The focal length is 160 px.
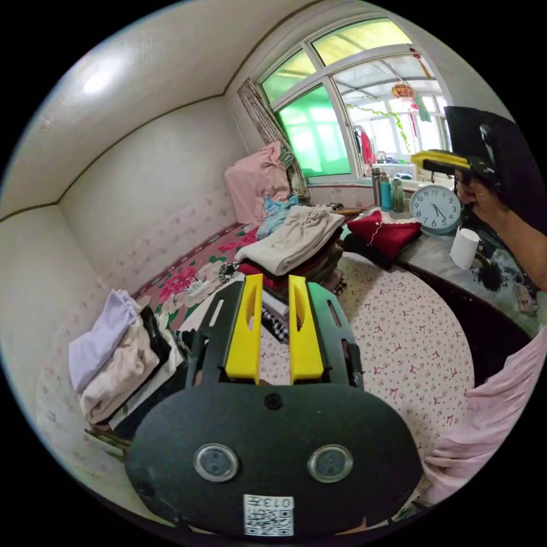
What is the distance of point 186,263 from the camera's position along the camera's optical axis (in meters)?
2.062

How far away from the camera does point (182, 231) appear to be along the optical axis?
2.245 m

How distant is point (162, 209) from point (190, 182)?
0.606 m

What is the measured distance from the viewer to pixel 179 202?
205.7cm

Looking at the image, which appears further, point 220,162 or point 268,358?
point 220,162

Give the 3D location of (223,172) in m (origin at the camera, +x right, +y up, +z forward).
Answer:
(-0.855, 1.716, 2.199)

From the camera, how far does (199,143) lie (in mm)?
1821

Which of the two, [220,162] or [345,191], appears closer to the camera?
[345,191]

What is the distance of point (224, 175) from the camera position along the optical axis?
2149mm

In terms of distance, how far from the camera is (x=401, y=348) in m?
0.375

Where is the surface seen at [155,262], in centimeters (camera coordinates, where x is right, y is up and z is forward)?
(-194.8, 25.4, 214.9)

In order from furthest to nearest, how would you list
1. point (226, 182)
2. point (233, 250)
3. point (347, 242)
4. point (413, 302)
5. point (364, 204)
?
point (226, 182) → point (233, 250) → point (364, 204) → point (347, 242) → point (413, 302)

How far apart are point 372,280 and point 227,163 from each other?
2.715 m

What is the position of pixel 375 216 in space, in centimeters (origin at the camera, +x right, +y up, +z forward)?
(46.8, 28.8, 63.9)

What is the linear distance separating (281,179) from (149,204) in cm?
196.6

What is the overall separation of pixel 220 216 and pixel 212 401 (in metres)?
2.807

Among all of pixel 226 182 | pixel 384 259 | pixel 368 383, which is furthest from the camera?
pixel 226 182

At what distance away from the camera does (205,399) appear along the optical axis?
4.5cm

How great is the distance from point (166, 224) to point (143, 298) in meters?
1.173

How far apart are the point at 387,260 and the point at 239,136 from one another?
2.949m

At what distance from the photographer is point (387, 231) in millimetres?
562

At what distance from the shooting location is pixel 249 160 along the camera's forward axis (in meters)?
1.742

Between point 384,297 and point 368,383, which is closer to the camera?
point 368,383
